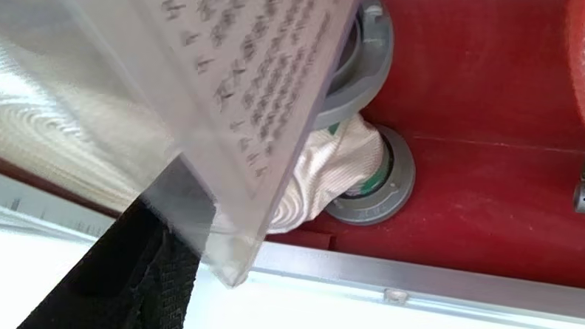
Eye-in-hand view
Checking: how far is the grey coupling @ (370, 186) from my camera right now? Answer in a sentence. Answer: The range from the camera to the grey coupling @ (370, 186) is 44.8 cm.
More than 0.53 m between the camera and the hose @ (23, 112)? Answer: no
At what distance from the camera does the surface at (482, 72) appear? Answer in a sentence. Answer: The z-distance from the camera to the surface at (482, 72) is 36.8 cm.
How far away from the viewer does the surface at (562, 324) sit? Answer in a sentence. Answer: From the lens, the surface at (562, 324) is about 35.3 cm away.
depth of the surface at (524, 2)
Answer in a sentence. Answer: In this image, the depth of the surface at (524, 2) is roughly 28.7 cm.
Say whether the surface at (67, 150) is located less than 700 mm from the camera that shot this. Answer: yes
